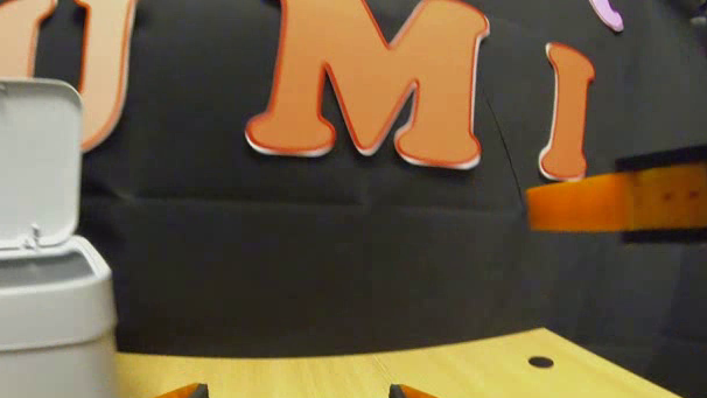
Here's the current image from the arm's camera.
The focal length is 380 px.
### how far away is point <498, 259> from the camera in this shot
696 millimeters

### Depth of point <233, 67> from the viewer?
472 millimeters

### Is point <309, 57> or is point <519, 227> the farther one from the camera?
point <519, 227>

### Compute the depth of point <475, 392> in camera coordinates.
537 millimeters

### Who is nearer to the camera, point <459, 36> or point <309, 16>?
point <309, 16>

